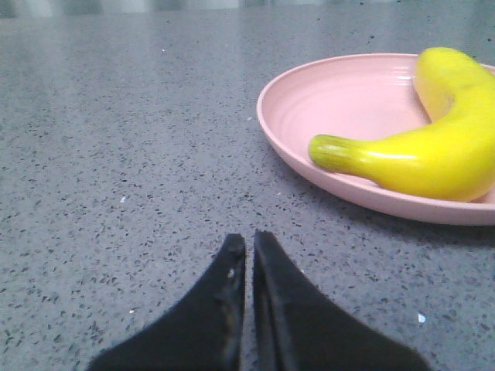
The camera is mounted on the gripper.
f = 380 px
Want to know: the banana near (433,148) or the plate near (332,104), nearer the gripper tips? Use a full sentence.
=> Of the banana near (433,148) and the plate near (332,104), the fingers are closer to the banana.
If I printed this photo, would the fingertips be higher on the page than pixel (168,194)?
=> No.
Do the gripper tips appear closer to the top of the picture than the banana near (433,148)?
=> No.
